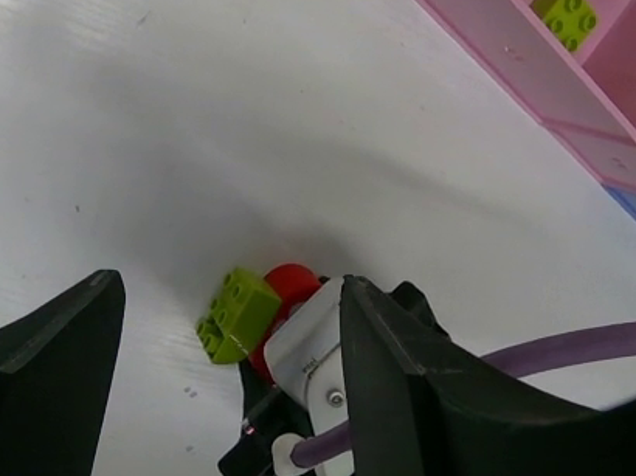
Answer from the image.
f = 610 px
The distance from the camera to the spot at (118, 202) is 0.30 meters.
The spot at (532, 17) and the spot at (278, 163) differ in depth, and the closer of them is the spot at (532, 17).
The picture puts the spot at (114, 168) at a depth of 0.30 meters.
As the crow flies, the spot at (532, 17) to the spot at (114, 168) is 0.21 meters.
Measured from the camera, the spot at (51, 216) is 0.29 meters away.
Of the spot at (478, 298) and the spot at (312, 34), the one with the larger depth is the spot at (478, 298).
